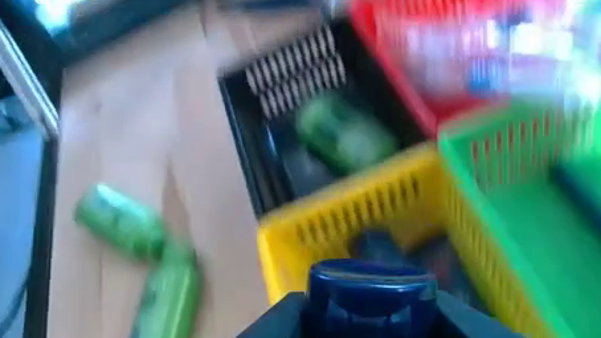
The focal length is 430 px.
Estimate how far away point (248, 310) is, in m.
0.28
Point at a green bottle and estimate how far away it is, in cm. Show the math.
Pixel: (118, 219)
Endpoints: (111, 243), (134, 200)
Apparent size = √((134 - 111)² + (243 - 200)²) = 49 px
Real size ≈ 3.9 cm
Depth = focal length × real size / apparent size = 430 × 3.9 / 49 = 34.2 cm
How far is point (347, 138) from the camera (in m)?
0.30
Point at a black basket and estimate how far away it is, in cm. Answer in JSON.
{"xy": [324, 61], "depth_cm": 34.1}
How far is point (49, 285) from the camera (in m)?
0.35
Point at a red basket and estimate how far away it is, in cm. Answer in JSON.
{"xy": [442, 106], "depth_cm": 28.6}
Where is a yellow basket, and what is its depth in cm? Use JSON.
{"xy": [401, 198], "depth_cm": 24.6}
